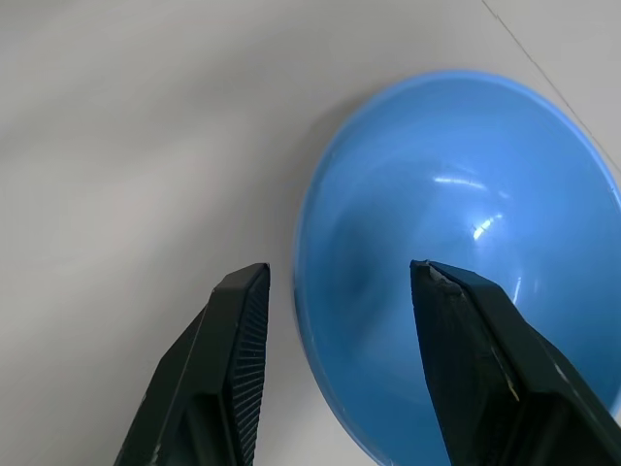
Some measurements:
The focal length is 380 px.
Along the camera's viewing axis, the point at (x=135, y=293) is 13.7cm out.
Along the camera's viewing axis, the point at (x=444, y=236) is 16.0cm out.
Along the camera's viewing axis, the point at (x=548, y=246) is 16.1cm out.
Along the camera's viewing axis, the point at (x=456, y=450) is 7.0cm out.
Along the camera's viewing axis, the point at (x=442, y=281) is 8.3cm out.
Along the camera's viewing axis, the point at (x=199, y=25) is 15.9cm out.
